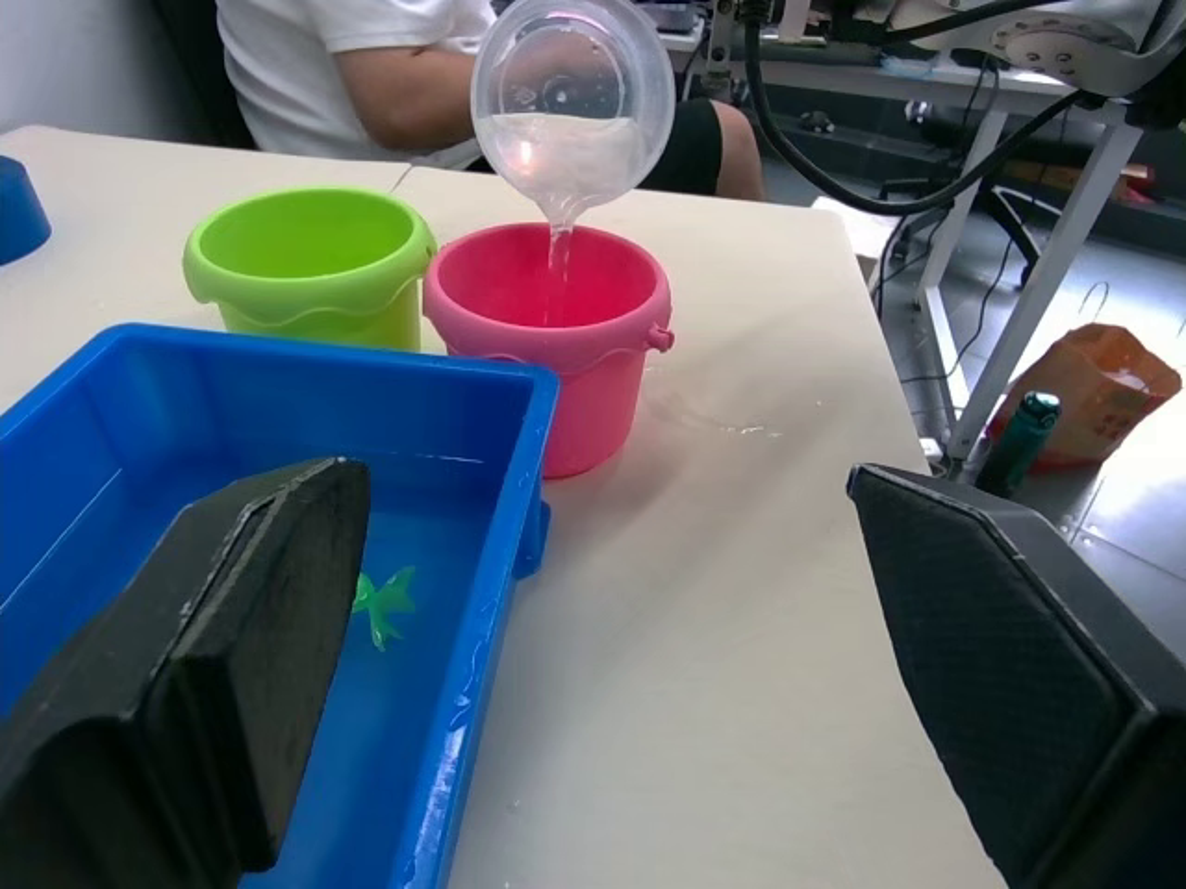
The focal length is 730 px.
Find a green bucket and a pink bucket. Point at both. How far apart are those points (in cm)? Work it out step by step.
Green bucket: at (293, 263), depth ≈ 39.7 cm
Pink bucket: at (516, 306), depth ≈ 38.2 cm
Gap across the image ≈ 12.6 cm
Depth gap = 39.7 − 38.2 = 1.5 cm
Distance = √(gap across the image² + depth gap²) = √(12.6² + 1.5²) = 12.7 cm
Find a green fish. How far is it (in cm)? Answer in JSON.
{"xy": [390, 601], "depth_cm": 28.4}
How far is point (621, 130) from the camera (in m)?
0.328
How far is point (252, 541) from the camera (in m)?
0.065
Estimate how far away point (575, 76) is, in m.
0.331
